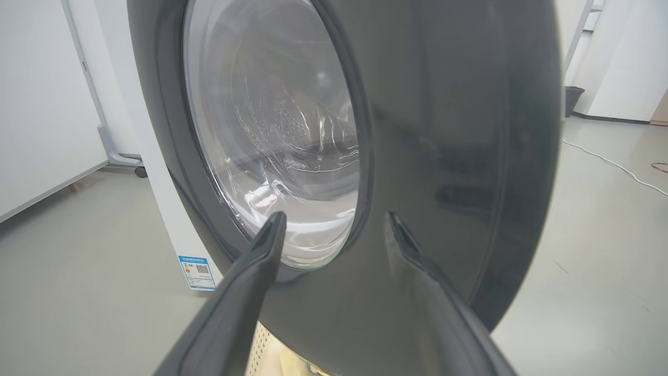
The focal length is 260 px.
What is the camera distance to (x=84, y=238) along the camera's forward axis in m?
0.780

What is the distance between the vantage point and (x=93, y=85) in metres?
1.021

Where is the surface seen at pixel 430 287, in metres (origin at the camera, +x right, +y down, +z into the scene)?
(0.028, 0.029, 0.071)

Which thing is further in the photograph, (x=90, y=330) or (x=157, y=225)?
(x=157, y=225)

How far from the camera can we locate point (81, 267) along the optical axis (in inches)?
26.86

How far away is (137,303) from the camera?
0.595 meters

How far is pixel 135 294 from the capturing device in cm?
61.8

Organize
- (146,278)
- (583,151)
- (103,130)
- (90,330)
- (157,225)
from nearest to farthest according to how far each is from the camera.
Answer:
(90,330)
(146,278)
(157,225)
(103,130)
(583,151)

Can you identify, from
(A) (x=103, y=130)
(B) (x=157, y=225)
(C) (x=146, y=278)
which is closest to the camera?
(C) (x=146, y=278)

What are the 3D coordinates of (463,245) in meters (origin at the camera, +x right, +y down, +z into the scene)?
(0.059, 0.029, 0.115)

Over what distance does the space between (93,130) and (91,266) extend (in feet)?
2.205

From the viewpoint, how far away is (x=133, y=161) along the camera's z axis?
1180 millimetres

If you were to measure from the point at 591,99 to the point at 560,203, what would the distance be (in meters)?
2.445

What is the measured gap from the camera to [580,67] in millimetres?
2632

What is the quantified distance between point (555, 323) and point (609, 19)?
3.418 m

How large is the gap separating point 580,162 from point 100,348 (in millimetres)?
2246

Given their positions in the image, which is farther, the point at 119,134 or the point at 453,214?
the point at 119,134

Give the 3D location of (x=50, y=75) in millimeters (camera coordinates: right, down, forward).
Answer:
(-994, -376, 855)

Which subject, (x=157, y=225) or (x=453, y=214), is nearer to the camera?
(x=453, y=214)

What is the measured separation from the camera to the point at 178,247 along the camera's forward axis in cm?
53.6

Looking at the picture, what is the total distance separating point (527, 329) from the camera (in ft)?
1.860

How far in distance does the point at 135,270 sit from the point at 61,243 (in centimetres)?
31.8

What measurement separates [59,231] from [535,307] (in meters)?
1.419
